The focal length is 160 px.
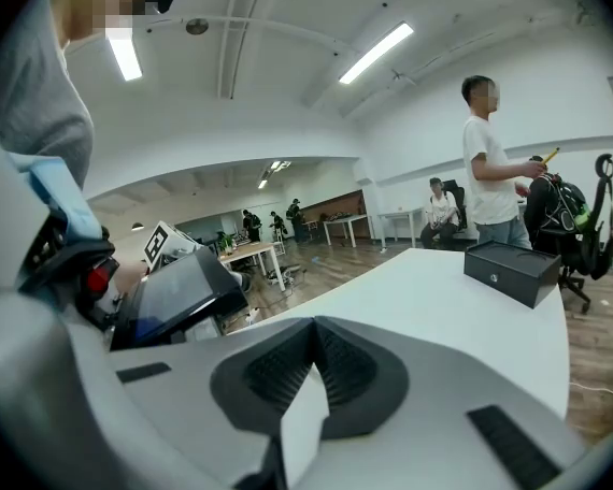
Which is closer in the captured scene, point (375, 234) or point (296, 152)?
point (296, 152)

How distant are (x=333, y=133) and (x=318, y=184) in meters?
2.119

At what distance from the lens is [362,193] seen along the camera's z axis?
3.598 metres

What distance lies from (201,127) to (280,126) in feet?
4.171

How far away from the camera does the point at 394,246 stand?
9.802ft

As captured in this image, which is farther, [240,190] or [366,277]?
[240,190]

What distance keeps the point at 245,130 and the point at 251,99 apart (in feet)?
2.037

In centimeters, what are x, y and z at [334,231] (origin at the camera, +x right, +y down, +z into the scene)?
(88.3, -41.5, 496.5)

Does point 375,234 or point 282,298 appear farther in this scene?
point 375,234

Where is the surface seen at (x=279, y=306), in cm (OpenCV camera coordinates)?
(-35.1, 78.9, 199.9)

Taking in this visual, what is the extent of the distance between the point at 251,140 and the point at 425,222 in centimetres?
333.0

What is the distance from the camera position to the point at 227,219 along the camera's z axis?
4.733 meters

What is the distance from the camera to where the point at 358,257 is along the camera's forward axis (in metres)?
3.003

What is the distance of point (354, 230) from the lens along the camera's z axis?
4334 mm

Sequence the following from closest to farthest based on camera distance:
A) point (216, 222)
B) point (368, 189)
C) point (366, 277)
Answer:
point (366, 277) → point (368, 189) → point (216, 222)

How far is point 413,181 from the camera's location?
8.296 ft

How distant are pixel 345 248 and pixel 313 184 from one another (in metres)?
2.454

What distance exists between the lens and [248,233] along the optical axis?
4139 millimetres

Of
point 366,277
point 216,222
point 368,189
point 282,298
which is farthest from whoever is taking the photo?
point 216,222

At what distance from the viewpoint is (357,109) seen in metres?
2.535

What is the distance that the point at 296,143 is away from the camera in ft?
8.298

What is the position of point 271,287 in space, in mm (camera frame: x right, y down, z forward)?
(-581, 707, 2637)

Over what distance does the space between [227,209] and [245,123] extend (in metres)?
3.026
